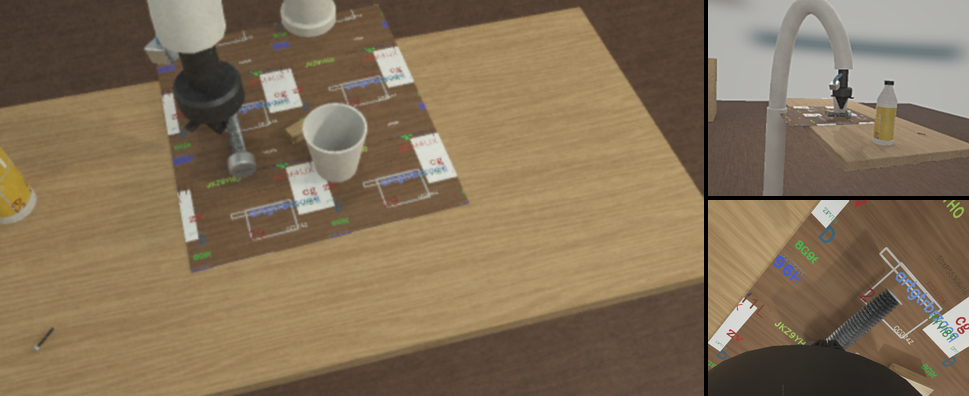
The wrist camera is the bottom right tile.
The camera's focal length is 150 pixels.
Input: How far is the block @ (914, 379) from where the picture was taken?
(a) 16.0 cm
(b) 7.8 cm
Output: (a) 16.0 cm
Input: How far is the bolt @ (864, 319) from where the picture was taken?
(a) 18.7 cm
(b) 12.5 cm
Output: (b) 12.5 cm
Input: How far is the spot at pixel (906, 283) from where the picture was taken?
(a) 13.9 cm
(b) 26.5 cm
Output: (a) 13.9 cm
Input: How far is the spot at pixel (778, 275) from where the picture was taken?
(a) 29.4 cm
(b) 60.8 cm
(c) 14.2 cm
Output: (c) 14.2 cm
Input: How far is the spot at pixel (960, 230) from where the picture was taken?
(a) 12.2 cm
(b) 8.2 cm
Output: (a) 12.2 cm
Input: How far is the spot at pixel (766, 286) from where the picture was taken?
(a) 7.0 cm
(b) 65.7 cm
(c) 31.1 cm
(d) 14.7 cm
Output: (d) 14.7 cm
